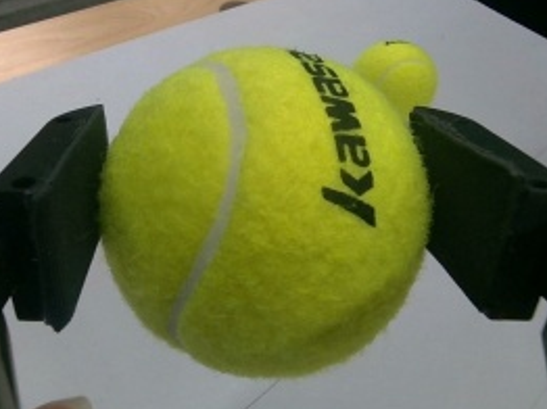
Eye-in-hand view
gripper aperture needed for the yellow-green tennis ball seen at (266, 199)?
2.2 inches

The yellow-green tennis ball seen at (266, 199) — depth?
2.3 inches

